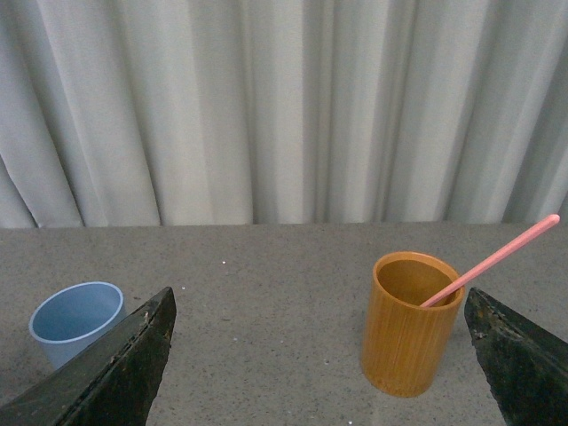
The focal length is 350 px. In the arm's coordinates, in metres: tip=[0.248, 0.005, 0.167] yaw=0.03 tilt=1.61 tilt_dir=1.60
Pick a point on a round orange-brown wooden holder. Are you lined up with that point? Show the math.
Round orange-brown wooden holder: at (408, 342)
Spot straight below the gripper: below the image
Error right in the image ≈ 0.102 m
Error up in the image ≈ 0.156 m
Image right, in the arm's axes = (cos(yaw), sin(yaw)) = (cos(0.03), sin(0.03)) = (1.000, 0.030)
Image up, in the arm's axes = (-sin(yaw), cos(yaw)) = (-0.030, 1.000)
Move = error right × image right + error up × image up = 0.102 × (1.000, 0.030) + 0.156 × (-0.030, 1.000) = (0.097, 0.159) m
Target = tip + move = (0.248, 0.005) + (0.097, 0.159) = (0.345, 0.164) m
Distance to move = √(0.097² + 0.159²) = 0.186 m
Lined up (within 0.02 m)? 0.186 ≥ 0.02, so no
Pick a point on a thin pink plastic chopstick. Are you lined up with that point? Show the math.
Thin pink plastic chopstick: at (493, 259)
Spot straight below the gripper: below the image
Error right in the image ≈ 0.167 m
Error up in the image ≈ 0.170 m
Image right, in the arm's axes = (cos(yaw), sin(yaw)) = (cos(0.03), sin(0.03)) = (1.000, 0.030)
Image up, in the arm's axes = (-sin(yaw), cos(yaw)) = (-0.030, 1.000)
Move = error right × image right + error up × image up = 0.167 × (1.000, 0.030) + 0.170 × (-0.030, 1.000) = (0.162, 0.175) m
Target = tip + move = (0.248, 0.005) + (0.162, 0.175) = (0.410, 0.180) m
Distance to move = √(0.162² + 0.175²) = 0.238 m
Lined up (within 0.02 m)? 0.238 ≥ 0.02, so no
